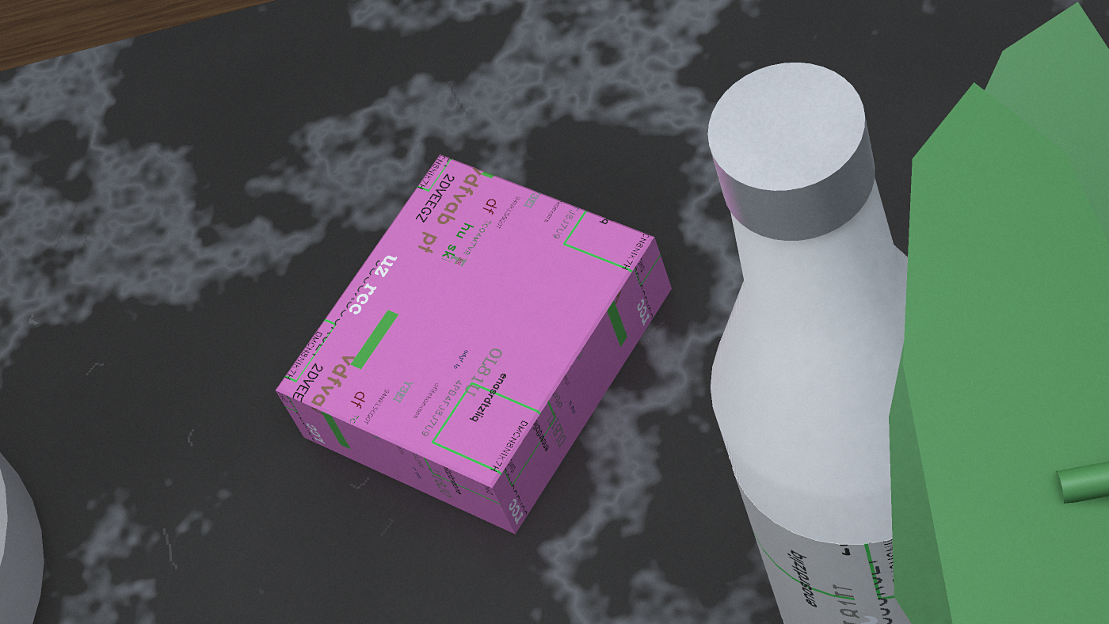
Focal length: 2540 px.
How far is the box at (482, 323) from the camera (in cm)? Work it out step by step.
Real size ≈ 9.4 cm
Endpoints: (387, 475), (561, 201)
Size in pixels = √((561 − 387)² + (475 − 201)²) = 325 px
Depth = focal length × real size / size in pixels = 2540 × 9.4 / 325 = 73.5 cm
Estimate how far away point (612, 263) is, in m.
0.720
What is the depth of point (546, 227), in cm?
73.2
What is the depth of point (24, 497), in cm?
74.2
